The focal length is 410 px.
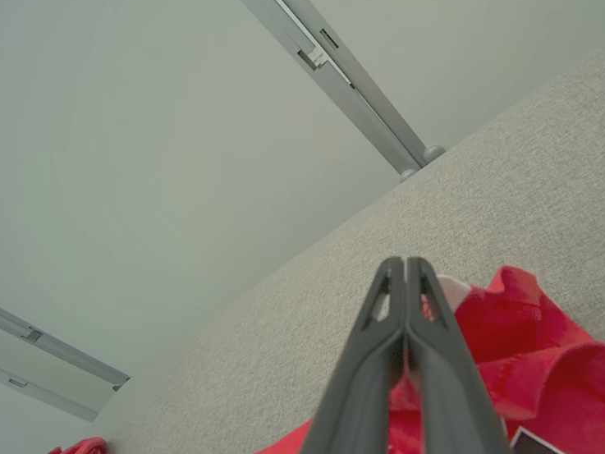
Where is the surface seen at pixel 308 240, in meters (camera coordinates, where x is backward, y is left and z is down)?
(-0.800, -0.014, 0.027)

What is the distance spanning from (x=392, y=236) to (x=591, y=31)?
50.6 centimetres

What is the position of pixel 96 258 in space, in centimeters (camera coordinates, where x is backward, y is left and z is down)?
(-89.1, 39.5, 6.2)

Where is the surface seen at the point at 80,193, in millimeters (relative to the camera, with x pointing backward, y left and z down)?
(-809, 383, -59)

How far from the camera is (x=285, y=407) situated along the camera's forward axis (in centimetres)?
26.9

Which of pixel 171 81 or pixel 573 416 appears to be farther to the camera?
pixel 171 81

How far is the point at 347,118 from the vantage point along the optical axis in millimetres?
658

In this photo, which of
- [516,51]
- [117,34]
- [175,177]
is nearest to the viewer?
[516,51]

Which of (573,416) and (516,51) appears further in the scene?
(516,51)

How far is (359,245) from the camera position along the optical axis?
0.347 m

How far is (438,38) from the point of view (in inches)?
22.59

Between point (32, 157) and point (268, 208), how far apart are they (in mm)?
394

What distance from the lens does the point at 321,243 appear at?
42.4cm

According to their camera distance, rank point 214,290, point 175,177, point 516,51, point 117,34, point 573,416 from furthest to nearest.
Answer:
1. point 214,290
2. point 175,177
3. point 117,34
4. point 516,51
5. point 573,416

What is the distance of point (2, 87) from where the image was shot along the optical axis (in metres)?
0.718

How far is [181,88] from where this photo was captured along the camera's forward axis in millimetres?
675

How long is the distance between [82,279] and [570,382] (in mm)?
973

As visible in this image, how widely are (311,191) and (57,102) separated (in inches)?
16.34

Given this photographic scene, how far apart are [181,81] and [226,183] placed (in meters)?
0.177

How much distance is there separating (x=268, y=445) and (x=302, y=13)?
553 millimetres

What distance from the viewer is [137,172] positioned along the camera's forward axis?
0.769 metres

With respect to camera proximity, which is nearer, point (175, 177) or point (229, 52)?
point (229, 52)

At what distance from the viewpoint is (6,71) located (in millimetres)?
703
